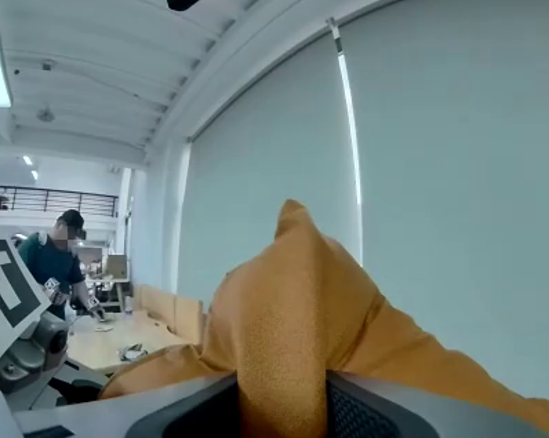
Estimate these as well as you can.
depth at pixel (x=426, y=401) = 4.4 cm.
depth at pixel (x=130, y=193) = 455.0 cm.
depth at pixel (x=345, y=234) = 78.7 cm.
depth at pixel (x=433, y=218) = 56.0 cm.
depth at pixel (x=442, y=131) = 57.7 cm.
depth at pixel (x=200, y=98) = 163.6 cm.
